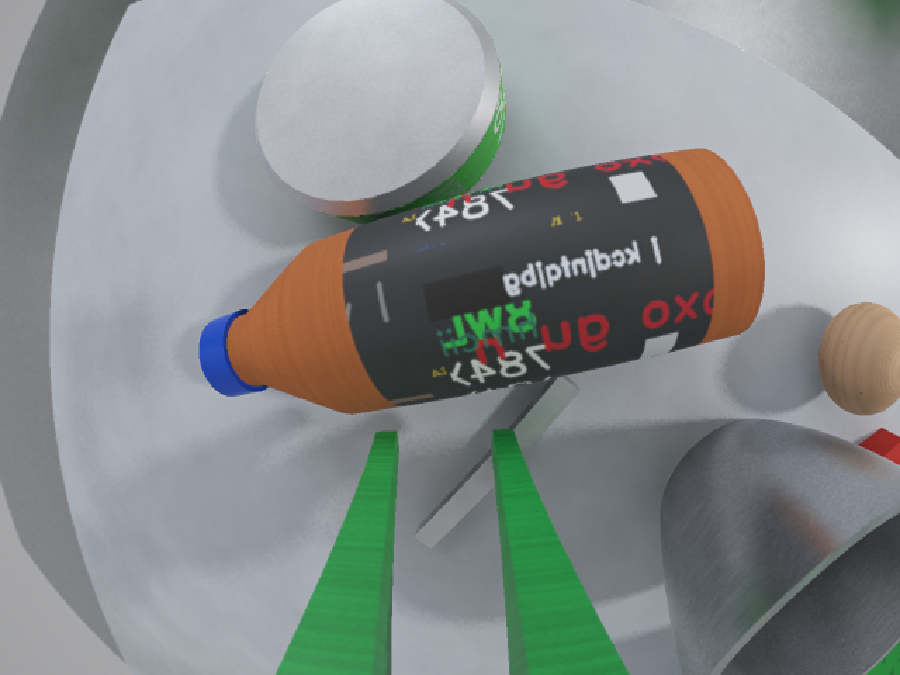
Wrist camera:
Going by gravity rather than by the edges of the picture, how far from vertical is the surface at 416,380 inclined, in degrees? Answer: 51
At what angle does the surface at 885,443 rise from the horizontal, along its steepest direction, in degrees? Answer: 89
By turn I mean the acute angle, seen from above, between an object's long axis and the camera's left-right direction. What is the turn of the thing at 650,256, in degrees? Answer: 14
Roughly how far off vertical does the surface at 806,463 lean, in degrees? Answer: 4
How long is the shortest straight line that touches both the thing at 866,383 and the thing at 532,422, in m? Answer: 0.098
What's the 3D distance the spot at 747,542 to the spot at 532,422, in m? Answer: 0.081
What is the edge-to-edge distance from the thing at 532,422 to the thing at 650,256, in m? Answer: 0.010
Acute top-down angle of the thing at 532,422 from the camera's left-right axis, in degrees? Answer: 54
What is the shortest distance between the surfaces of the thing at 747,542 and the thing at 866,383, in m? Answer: 0.014
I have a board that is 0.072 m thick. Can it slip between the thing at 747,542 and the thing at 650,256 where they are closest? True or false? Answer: false
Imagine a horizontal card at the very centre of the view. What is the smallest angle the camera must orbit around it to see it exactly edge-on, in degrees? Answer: 76
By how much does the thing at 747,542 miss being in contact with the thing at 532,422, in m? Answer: 0.051
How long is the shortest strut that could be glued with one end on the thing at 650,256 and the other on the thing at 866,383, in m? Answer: 0.053
